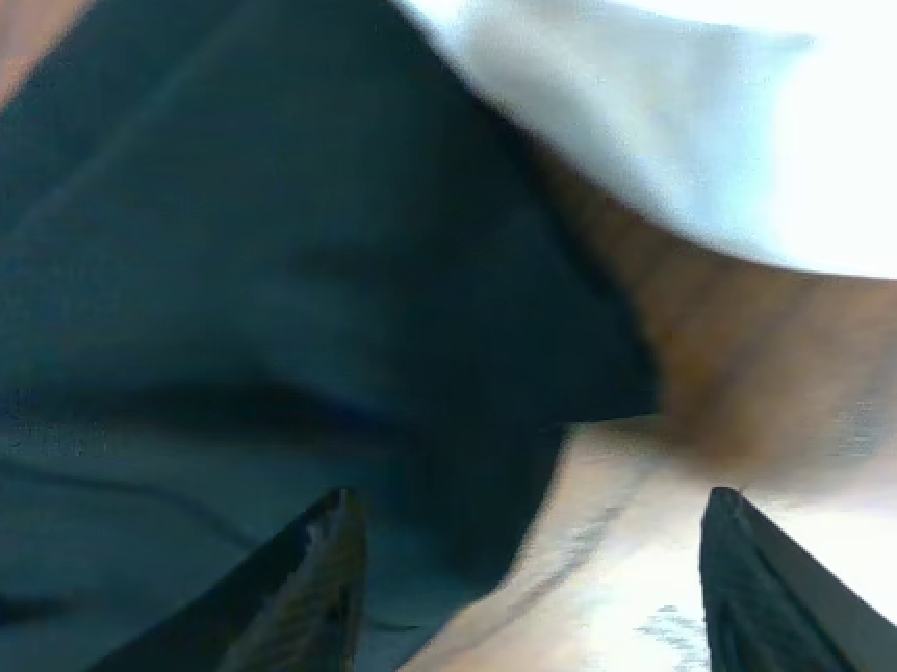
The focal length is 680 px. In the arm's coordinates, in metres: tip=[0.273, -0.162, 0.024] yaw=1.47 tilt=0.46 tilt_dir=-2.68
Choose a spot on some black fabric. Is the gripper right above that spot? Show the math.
Black fabric: at (244, 300)
Where the gripper would land: (582, 467)
Gap right in the picture ≈ -0.074 m
Gap up in the picture ≈ 0.031 m
Picture right, in the arm's axes = (cos(yaw), sin(yaw)) = (cos(1.47), sin(1.47)) = (0.101, 0.995)
Picture up, in the arm's axes = (-sin(yaw), cos(yaw)) = (-0.995, 0.101)
Move = gap right × picture right + gap up × picture up = -0.074 × (0.101, 0.995) + 0.031 × (-0.995, 0.101) = (-0.038, -0.070) m
Target = tip + move = (0.273, -0.162) + (-0.038, -0.070) = (0.235, -0.232) m
Length of the move = √((-0.038)² + (-0.070)²) = 0.080 m
Lined up (within 0.02 m)? 0.080 ≥ 0.02, so no
